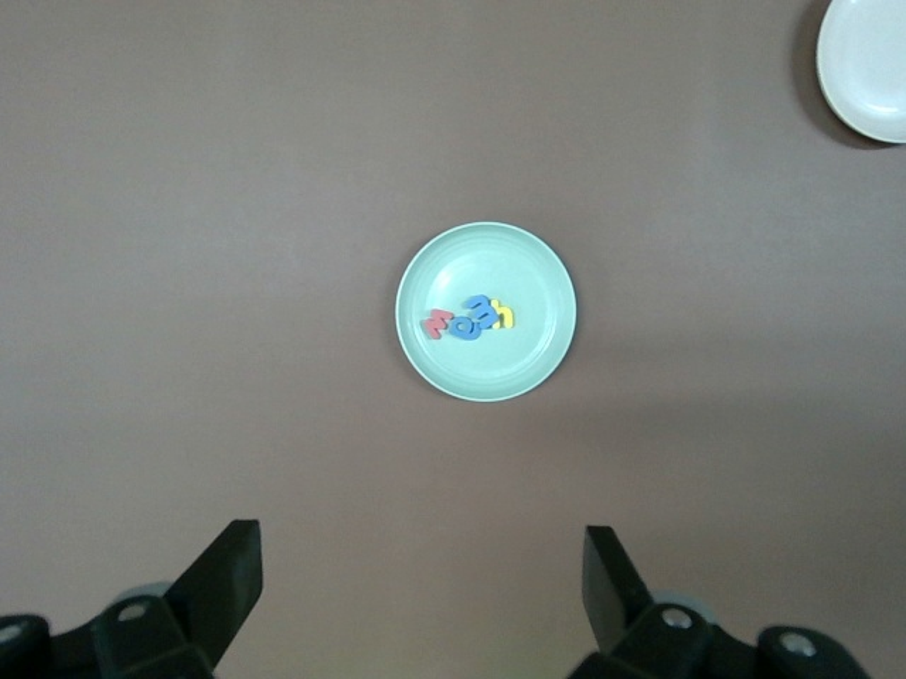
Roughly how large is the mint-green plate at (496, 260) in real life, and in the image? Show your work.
Real span ≈ 20.0 cm
Opposite edges: (395, 311), (575, 311)
Apparent span = 575 − 395 = 180 px
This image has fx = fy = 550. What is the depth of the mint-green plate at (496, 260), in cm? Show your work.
Depth = focal length × real span / apparent span = 550 × 20.0 / 180 = 61.1 cm
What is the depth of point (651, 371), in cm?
64.3
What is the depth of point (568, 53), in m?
0.60
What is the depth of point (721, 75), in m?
0.60
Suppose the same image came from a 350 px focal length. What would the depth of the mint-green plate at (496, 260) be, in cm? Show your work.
Depth = focal length × real span / apparent span = 350 × 20.0 / 180 = 38.9 cm
